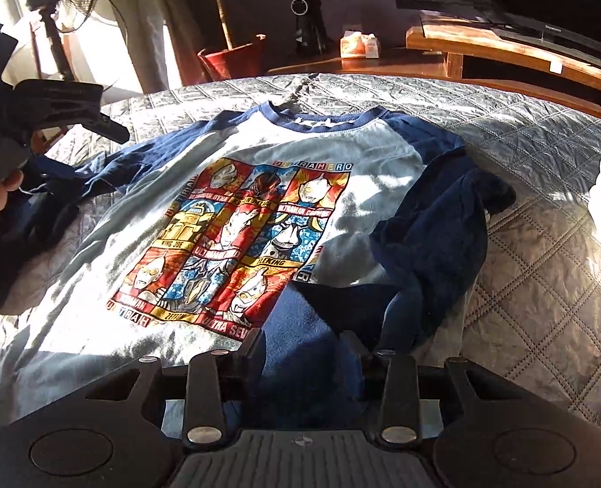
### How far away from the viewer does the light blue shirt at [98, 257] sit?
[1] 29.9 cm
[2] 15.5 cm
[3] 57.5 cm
1

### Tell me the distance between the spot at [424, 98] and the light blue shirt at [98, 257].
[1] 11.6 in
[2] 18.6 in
2

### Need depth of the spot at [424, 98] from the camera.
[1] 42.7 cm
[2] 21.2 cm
1

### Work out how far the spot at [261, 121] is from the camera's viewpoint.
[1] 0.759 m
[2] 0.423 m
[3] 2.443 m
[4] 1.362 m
2

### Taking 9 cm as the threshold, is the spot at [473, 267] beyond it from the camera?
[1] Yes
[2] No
1

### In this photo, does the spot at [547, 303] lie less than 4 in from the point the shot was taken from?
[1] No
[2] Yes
1

